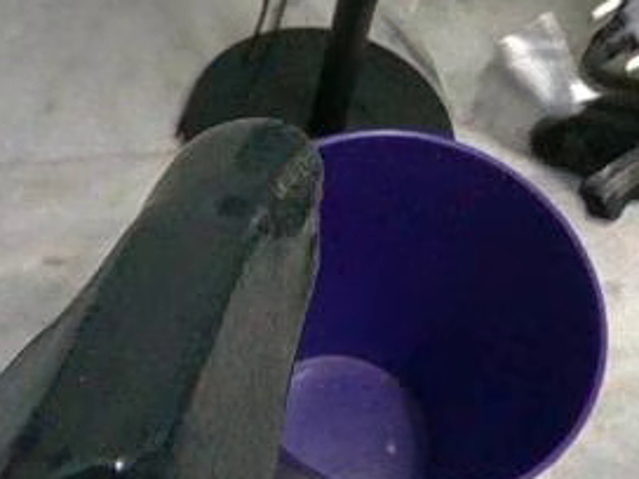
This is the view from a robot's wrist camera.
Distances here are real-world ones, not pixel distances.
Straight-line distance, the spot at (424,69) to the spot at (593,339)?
0.530 m.
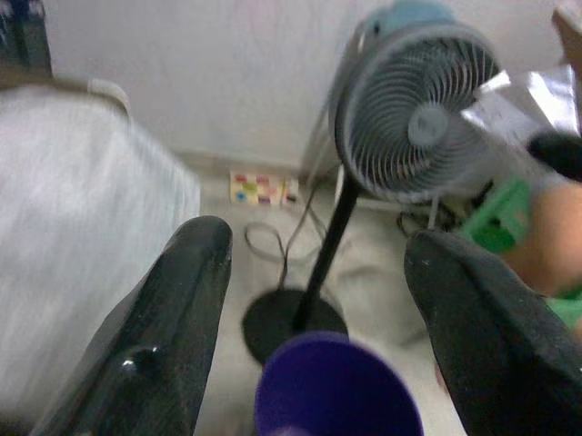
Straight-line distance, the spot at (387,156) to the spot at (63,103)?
0.439 m.
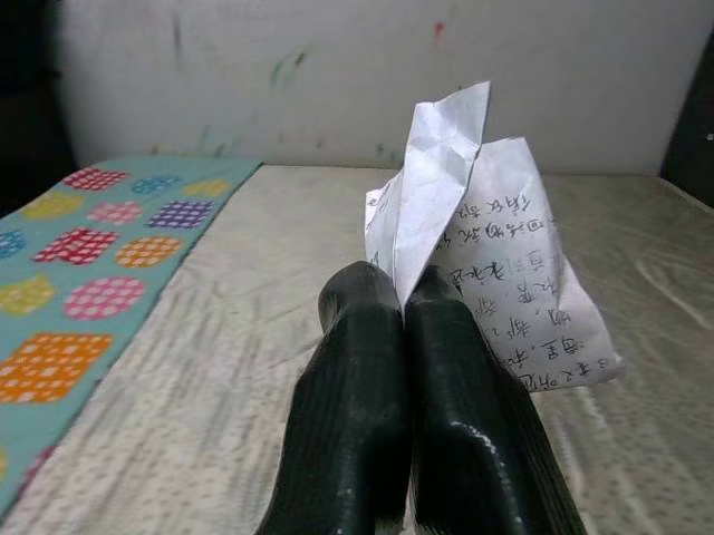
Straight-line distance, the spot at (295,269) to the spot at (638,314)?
0.609 m.
